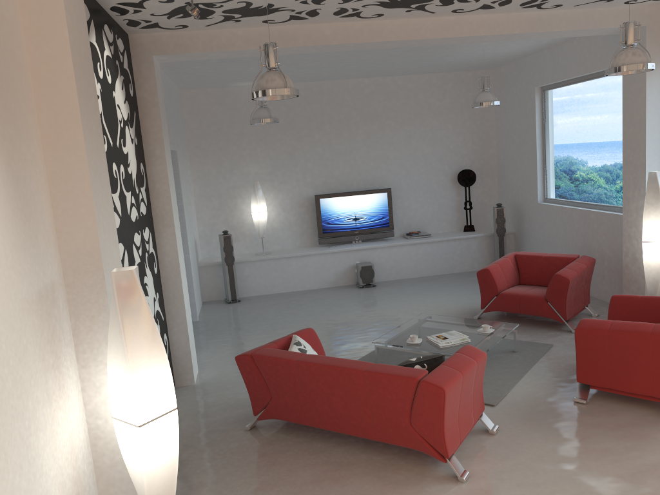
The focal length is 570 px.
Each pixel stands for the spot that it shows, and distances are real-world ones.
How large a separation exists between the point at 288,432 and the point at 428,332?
79.3 inches

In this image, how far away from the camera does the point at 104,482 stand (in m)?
3.09

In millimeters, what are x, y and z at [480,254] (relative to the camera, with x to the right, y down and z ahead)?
(2661, 120, 10108)

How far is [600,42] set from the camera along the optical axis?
717 cm

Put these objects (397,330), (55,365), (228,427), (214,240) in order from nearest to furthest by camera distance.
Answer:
(55,365) < (228,427) < (397,330) < (214,240)

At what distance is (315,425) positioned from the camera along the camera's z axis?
4423 millimetres

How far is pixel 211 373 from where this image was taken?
622cm

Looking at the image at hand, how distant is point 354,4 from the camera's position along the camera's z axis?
4.96 meters

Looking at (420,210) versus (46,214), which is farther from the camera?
(420,210)

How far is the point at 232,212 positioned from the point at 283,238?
1015 mm

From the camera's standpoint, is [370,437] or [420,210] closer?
[370,437]

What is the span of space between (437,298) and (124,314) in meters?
6.38

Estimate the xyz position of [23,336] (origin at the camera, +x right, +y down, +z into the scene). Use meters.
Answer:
(-1.26, 0.36, 2.35)

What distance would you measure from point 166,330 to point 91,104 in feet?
10.4

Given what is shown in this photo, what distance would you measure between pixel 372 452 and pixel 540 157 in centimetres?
636

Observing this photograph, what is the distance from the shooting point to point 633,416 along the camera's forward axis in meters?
4.51

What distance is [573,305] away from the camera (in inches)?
264

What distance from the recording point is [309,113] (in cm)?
992

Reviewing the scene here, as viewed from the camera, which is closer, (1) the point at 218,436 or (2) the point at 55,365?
(2) the point at 55,365

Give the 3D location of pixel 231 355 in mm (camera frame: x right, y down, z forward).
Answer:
(-1160, 1275, 6748)

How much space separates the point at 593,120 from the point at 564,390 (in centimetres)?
423

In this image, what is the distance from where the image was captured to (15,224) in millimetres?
2387

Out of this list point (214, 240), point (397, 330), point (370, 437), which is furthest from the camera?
point (214, 240)
